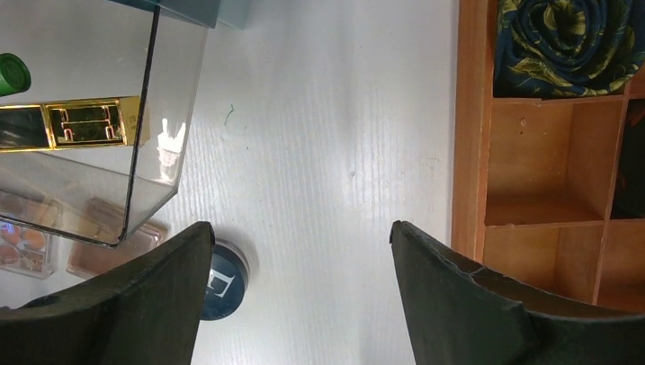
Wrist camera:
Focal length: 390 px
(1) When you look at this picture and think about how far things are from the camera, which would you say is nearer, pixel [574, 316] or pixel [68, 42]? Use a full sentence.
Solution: Looking at pixel [574, 316] and pixel [68, 42], the camera sits closer to pixel [574, 316].
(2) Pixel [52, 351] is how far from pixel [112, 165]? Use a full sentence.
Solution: Measured in 3D, the distance from pixel [112, 165] to pixel [52, 351] is 27.7 centimetres.
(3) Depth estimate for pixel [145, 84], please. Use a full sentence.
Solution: Seen from the camera, pixel [145, 84] lies at a depth of 13.0 centimetres.
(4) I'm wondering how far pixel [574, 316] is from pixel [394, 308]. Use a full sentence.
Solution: Going straight from pixel [394, 308] to pixel [574, 316] covers 29.6 centimetres.
